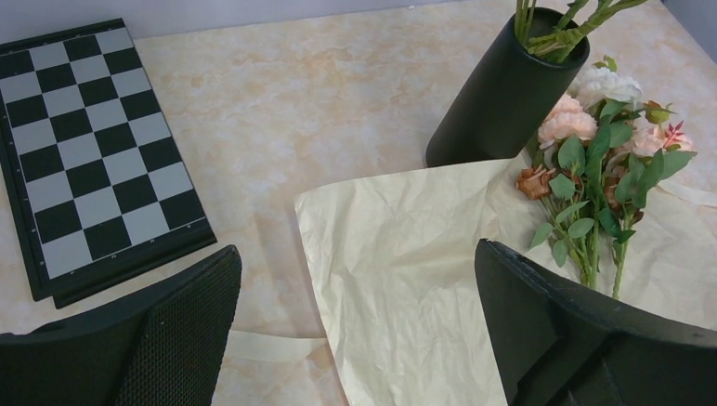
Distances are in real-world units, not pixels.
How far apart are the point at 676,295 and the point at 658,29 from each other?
19.91 inches

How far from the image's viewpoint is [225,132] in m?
0.494

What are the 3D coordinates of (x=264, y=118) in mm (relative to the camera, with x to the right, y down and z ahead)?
(-120, -107, 511)

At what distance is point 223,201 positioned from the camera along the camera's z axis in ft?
1.496

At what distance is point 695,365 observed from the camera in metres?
0.052

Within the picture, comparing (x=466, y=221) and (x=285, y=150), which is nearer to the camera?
(x=466, y=221)

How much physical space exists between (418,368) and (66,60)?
519 mm

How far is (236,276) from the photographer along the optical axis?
5.59 inches

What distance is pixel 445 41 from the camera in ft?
2.021

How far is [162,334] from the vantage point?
0.089m

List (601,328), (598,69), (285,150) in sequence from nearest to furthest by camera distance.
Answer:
1. (601,328)
2. (285,150)
3. (598,69)

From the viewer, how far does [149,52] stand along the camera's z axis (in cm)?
53.1

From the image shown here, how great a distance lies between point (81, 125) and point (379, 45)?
39.8cm

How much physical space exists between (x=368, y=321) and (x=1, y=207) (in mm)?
400

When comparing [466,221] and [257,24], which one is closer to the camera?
[466,221]

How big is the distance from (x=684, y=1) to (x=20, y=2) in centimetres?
107.0

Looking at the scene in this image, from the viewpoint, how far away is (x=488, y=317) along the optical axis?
13.6cm

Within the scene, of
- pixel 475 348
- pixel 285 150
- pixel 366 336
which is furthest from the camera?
pixel 285 150

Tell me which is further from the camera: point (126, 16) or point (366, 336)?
point (126, 16)

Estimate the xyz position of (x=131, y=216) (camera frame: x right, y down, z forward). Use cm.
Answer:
(-22.4, 1.4, 39.6)

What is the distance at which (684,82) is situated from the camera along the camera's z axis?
0.648 meters

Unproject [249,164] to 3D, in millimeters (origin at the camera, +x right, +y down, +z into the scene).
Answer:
(-130, -45, 480)

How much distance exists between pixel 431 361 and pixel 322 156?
0.264 m
